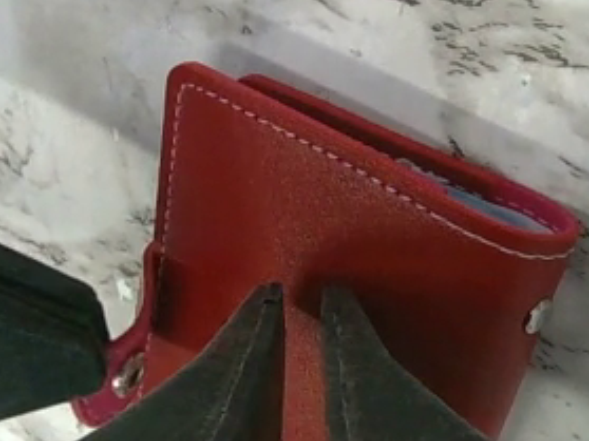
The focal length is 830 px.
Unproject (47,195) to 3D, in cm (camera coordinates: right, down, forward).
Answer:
(-6.7, -0.7, 22.8)

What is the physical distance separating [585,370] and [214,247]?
2.88 inches

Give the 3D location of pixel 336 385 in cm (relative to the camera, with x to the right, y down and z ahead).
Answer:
(0.5, 2.0, 10.2)

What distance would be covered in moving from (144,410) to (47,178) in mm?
145

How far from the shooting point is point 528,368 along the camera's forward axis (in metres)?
0.150

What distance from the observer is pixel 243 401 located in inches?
3.79

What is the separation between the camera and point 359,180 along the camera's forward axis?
0.448 ft

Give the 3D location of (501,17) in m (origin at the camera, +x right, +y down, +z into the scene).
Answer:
(0.033, -0.032, 0.129)

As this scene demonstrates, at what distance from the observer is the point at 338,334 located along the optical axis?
0.389ft

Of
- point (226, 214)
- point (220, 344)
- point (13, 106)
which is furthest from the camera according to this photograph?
point (13, 106)

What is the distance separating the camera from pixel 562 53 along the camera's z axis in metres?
0.125

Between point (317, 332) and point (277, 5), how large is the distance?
62mm

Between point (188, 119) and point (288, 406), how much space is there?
0.059 metres

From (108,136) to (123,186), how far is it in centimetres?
1.3

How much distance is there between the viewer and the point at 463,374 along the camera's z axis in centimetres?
13.7

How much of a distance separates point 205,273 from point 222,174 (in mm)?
23

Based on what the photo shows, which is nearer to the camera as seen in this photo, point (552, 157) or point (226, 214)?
point (552, 157)

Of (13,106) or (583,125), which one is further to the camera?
(13,106)

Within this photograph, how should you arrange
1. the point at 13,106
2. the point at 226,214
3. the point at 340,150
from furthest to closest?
the point at 13,106 → the point at 226,214 → the point at 340,150

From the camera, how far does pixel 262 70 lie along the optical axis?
0.164 metres

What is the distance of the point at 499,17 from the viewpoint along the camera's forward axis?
0.130 m

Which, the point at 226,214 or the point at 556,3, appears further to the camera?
the point at 226,214

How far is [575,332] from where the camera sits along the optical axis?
141 millimetres
